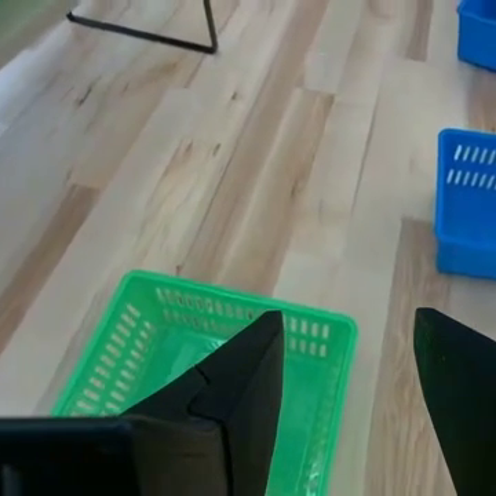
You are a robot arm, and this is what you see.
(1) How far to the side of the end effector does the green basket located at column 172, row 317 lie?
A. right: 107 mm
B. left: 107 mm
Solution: B.
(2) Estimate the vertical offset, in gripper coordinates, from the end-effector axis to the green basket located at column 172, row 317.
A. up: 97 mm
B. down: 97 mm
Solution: B.
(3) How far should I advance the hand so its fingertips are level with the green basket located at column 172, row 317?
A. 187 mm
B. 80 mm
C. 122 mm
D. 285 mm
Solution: A.
